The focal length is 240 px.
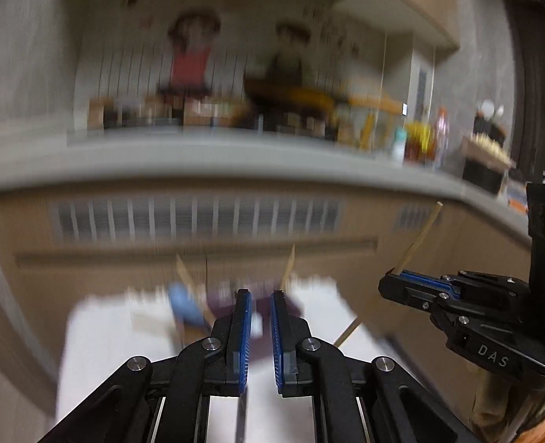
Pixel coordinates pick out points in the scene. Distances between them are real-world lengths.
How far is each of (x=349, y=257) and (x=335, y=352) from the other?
1.831ft

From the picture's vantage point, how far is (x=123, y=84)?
2.182ft

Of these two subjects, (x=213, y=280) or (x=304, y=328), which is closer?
(x=304, y=328)

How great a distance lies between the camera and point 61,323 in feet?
1.239

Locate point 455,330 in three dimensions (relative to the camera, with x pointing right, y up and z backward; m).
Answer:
(0.100, -0.056, -0.093)

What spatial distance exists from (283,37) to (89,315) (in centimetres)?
112.2

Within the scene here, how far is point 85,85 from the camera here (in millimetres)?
598

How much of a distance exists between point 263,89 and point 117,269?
554mm

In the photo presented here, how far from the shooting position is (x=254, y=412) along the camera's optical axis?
10.49 inches

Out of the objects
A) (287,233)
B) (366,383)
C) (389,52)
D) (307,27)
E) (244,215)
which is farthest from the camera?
(389,52)

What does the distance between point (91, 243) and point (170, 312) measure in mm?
200

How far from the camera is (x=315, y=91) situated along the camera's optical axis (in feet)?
1.817

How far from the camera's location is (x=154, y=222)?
38.4cm

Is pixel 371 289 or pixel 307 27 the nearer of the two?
pixel 371 289

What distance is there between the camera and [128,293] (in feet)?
1.374

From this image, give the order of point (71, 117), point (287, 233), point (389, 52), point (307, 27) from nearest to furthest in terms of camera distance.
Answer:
point (287, 233) → point (71, 117) → point (307, 27) → point (389, 52)

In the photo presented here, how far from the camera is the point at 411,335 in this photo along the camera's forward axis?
89.9 cm

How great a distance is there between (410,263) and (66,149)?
37.68 inches

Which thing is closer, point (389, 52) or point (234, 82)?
point (234, 82)

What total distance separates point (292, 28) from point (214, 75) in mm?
403

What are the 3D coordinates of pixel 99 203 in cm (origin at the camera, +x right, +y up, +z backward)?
(-29.0, 3.3, -33.1)

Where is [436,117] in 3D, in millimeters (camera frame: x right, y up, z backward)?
(742, 473, -828)

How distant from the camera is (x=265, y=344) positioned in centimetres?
34.4
